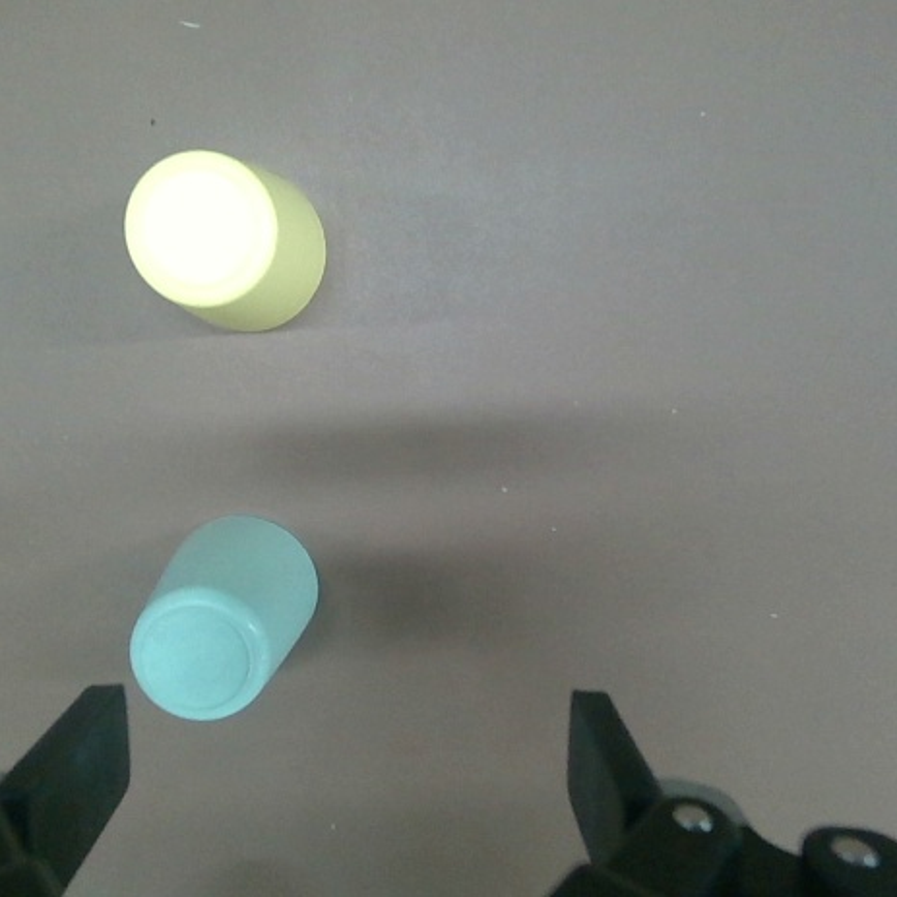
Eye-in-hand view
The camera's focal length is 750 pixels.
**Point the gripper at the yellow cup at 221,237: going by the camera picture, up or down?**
Up, in the camera frame.

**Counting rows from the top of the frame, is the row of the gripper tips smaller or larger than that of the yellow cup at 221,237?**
The row number is larger for the gripper tips.

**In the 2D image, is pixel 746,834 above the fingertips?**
No.

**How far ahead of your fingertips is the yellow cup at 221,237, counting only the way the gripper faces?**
Something like 4.8 inches.

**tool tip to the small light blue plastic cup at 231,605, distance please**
About 5.6 inches from the small light blue plastic cup at 231,605.

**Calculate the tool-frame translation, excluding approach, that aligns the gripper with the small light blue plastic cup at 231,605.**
The sideways and vertical offset from the gripper's axis to the small light blue plastic cup at 231,605 is 2.2 inches to the left and 0.9 inches down.

